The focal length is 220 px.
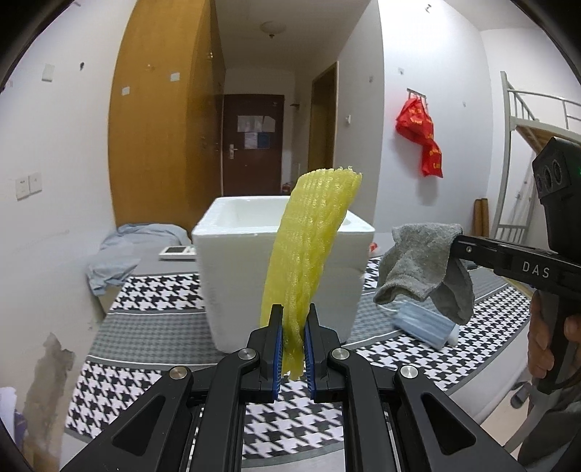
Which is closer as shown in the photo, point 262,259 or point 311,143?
point 262,259

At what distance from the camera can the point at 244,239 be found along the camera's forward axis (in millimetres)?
191

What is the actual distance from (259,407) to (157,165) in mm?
1439

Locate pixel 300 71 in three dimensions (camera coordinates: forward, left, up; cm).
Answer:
(273.5, -13.2, 293.6)

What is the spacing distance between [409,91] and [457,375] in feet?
5.763

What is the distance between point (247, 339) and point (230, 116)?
390.7 centimetres

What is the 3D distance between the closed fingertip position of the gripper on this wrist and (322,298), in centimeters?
11.2

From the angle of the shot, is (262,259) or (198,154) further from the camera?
(198,154)

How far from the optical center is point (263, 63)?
104.39 inches

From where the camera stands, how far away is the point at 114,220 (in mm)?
1190

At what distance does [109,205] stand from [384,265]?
1.639 meters

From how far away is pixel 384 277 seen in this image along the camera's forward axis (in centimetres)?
18.9

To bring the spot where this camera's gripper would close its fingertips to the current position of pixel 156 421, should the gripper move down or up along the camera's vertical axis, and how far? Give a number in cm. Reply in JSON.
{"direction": "down", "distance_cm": 1.9}

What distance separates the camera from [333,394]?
2.55 inches

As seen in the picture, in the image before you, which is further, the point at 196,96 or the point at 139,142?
the point at 196,96

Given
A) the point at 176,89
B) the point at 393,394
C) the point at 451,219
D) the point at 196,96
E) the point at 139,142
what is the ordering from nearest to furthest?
1. the point at 393,394
2. the point at 176,89
3. the point at 139,142
4. the point at 196,96
5. the point at 451,219

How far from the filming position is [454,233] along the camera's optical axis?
0.433 ft

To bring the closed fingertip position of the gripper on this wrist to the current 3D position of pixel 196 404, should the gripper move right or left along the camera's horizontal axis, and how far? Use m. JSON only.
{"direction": "left", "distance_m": 0.032}

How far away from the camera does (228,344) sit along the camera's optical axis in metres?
0.243

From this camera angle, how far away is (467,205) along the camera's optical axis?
67.00 inches

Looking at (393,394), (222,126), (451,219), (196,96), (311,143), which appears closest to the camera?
(393,394)

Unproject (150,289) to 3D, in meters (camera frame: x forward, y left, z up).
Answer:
(0.362, 0.271, -0.071)

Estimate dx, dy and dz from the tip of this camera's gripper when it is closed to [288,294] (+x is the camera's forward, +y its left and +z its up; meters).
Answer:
(-0.032, 0.001, 0.016)

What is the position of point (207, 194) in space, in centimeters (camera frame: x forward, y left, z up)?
(209.4, 86.0, 58.6)

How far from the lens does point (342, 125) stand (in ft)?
5.868

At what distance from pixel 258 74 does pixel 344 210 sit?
4.205m

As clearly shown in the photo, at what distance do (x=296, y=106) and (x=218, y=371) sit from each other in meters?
3.783
